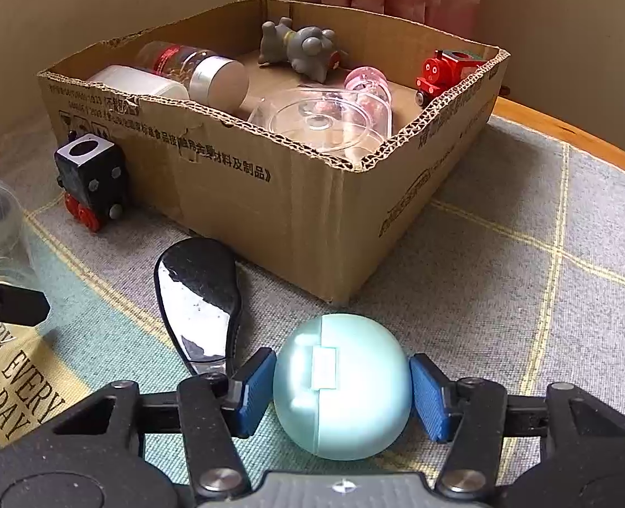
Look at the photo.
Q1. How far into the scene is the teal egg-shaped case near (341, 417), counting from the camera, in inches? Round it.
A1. Its depth is about 5 in.

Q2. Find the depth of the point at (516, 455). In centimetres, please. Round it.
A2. Approximately 14 cm.

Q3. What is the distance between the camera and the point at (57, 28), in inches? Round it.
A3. Estimated at 13 in.

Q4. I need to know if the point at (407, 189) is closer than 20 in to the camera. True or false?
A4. true

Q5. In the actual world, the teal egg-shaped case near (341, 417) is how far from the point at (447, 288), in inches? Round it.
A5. Looks like 4 in.

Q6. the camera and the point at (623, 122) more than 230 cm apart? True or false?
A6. false

